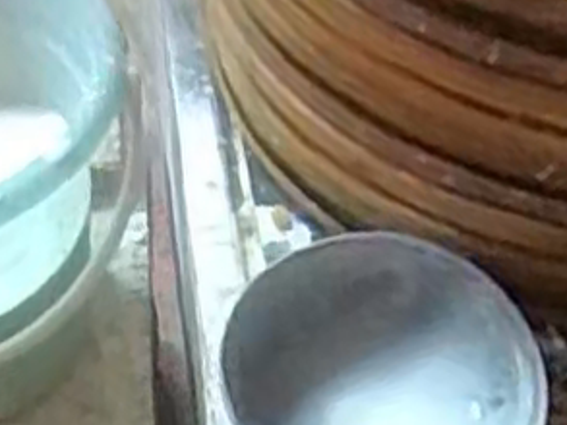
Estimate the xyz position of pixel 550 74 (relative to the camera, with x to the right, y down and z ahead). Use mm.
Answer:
(122, -64, 612)

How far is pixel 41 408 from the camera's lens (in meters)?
1.049

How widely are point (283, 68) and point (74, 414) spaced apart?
1.347 ft

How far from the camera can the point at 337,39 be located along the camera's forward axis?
2.267 feet

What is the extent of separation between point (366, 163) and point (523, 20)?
17.5 cm

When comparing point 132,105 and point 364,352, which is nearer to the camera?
point 364,352

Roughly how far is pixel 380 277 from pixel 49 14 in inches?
15.66

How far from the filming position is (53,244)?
0.901 metres

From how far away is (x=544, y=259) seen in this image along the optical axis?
2.406ft

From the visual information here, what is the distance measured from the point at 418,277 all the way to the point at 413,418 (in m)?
0.079

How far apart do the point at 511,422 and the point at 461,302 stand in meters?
0.070

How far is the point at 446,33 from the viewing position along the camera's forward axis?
629mm

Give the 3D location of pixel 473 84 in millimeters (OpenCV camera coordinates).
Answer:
(91, -63, 643)

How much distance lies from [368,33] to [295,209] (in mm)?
179

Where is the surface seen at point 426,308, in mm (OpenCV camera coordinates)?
(79, 54, 739)

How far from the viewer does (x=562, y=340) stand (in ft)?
2.513

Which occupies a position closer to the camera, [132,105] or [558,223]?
[558,223]

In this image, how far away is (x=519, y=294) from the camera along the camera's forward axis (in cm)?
75.9

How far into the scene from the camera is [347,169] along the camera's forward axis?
76.7 centimetres

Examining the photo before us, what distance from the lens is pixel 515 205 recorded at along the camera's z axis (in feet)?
2.309
